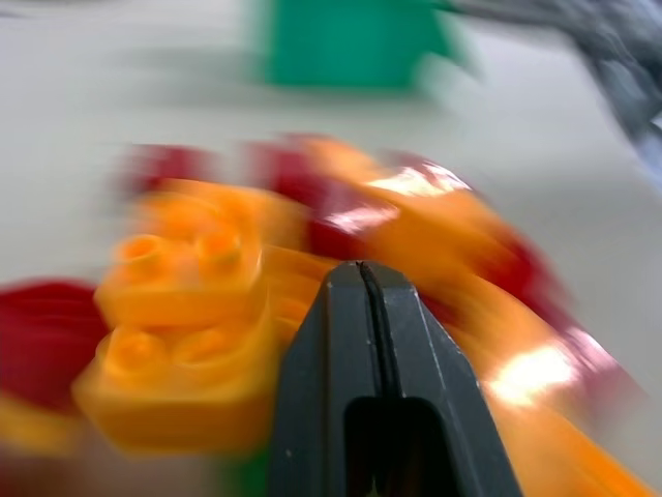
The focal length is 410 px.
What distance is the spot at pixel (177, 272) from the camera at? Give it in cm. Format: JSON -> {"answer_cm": 10.0}
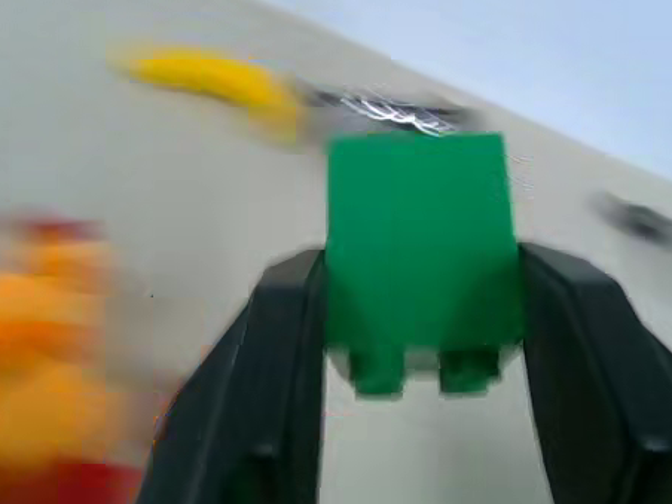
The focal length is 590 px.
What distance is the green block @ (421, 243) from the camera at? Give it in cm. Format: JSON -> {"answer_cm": 9.6}
